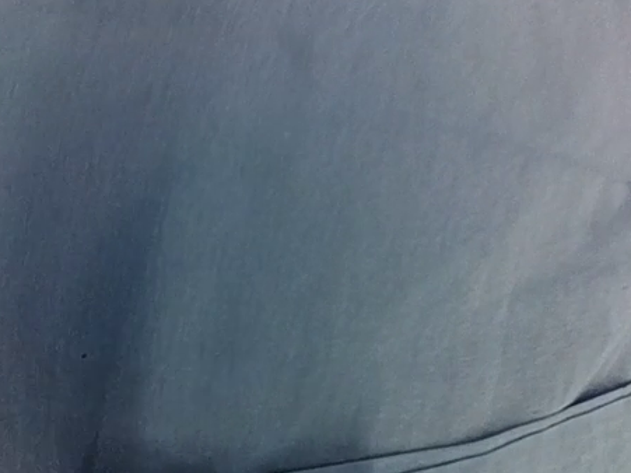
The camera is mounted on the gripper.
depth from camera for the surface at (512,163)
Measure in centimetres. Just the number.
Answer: 13.4
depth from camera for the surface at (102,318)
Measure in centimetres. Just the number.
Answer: 10.5
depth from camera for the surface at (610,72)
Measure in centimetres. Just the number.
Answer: 14.7
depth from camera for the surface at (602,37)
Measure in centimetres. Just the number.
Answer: 14.6
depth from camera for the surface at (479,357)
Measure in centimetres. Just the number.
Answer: 13.0
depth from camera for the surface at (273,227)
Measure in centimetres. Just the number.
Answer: 11.6
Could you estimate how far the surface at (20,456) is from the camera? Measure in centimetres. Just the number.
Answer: 9.8
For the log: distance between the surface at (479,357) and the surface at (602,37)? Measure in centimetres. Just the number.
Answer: 12.9
